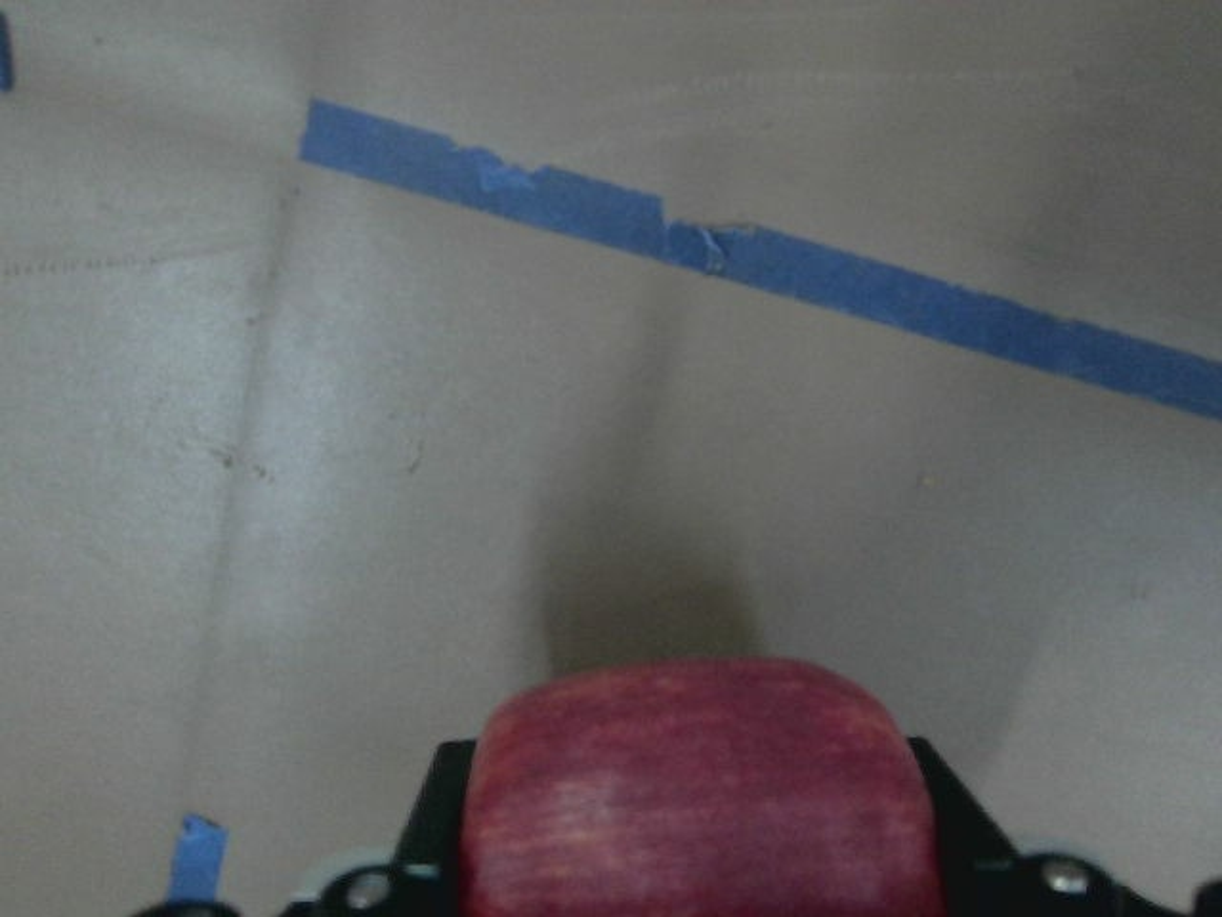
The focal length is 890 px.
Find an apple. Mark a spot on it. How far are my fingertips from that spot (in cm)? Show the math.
Where the fingertips would meet: pixel (680, 778), depth ~ 16.0 cm
Apple: pixel (690, 788), depth ~ 12.8 cm
Ahead = object depth - fingertip depth = 12.8 - 16.0 = -3.2 cm
Right of the fingertips ~ -0.1 cm
Down from the fingertips ~ -1.0 cm
Total distance = sqrt(ahead**2 + right**2 + down**2) = sqrt((-3.2)**2 + (-0.1)**2 + (-1.0)**2) = 3.4 cm
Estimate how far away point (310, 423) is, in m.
0.16
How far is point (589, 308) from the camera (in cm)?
15.4
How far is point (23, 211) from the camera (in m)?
0.15
